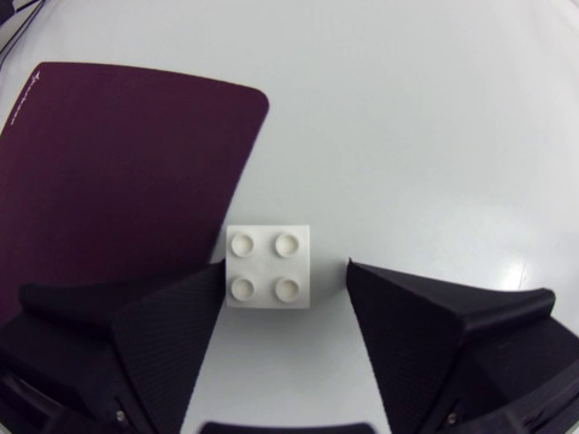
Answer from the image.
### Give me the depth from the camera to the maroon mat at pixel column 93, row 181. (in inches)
4.9 in

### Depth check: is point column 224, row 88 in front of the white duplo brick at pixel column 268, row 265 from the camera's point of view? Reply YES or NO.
NO

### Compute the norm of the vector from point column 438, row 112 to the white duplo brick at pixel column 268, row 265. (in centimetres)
12.1 cm

